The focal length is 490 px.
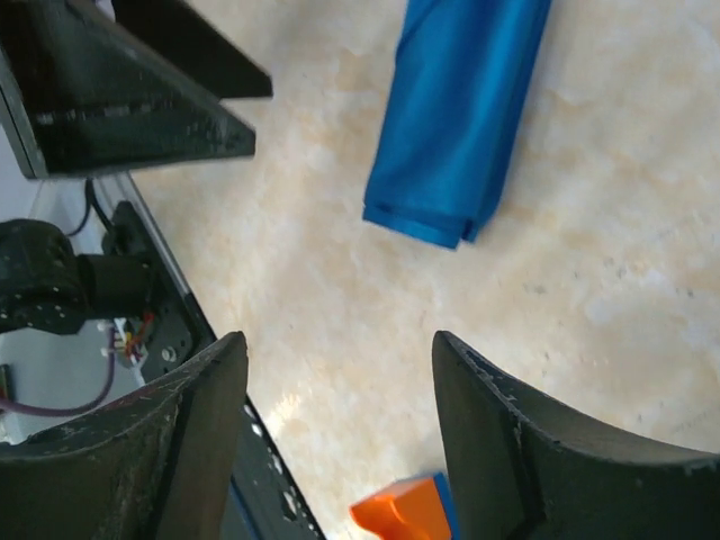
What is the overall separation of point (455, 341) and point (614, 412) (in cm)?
14.3

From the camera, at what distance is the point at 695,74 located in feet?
0.688

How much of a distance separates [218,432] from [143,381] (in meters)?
0.423

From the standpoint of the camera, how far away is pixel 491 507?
0.091 metres

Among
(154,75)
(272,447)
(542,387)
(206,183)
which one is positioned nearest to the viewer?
(154,75)

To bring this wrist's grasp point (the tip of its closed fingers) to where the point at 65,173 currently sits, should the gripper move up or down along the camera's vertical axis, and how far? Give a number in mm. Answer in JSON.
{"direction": "up", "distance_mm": 59}

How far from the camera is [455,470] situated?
0.119m

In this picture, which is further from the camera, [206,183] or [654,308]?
[206,183]

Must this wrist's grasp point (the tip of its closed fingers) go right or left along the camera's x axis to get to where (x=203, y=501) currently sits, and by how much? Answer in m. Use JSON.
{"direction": "left", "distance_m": 0.027}

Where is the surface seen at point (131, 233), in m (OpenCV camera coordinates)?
(-0.236, -0.038, 0.496)

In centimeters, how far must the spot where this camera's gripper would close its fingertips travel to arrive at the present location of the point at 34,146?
13.3

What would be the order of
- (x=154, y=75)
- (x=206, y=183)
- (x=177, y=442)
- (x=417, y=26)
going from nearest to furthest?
(x=177, y=442) < (x=154, y=75) < (x=417, y=26) < (x=206, y=183)

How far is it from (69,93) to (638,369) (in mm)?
264

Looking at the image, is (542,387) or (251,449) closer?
(542,387)

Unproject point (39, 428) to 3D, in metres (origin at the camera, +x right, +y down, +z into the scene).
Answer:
(-0.450, 0.222, 0.668)

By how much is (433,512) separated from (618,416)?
0.344ft

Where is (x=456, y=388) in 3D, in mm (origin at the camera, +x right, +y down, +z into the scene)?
(23, 29, 118)

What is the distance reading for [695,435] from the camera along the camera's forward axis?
0.208 meters

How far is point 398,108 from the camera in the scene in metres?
0.277

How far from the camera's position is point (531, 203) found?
0.253m

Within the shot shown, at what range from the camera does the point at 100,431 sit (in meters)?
0.073

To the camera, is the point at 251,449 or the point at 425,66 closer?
the point at 425,66

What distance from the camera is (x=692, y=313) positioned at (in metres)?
0.210

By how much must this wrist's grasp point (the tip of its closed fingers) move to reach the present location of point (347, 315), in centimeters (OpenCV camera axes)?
(-0.3, 0.9, 18.2)

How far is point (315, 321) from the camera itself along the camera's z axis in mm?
349

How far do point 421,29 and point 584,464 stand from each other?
0.266 metres

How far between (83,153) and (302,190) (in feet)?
0.597
